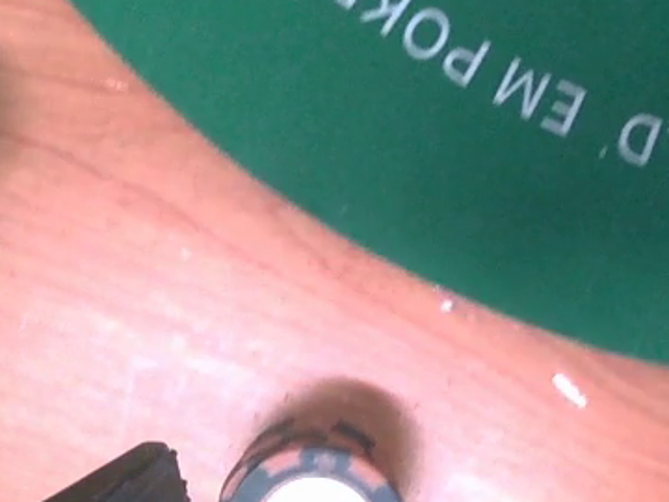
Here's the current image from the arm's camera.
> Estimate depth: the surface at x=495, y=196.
Roughly 16.2 centimeters.
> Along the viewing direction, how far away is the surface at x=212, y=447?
Roughly 18.3 centimeters.
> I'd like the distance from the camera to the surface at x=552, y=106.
Roughly 15.7 centimeters.
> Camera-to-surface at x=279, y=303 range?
Roughly 17.5 centimeters.
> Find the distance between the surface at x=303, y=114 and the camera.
Roughly 16.6 centimeters.
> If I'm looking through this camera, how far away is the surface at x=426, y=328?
Roughly 17.0 centimeters.
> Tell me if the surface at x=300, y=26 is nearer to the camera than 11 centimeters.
No.
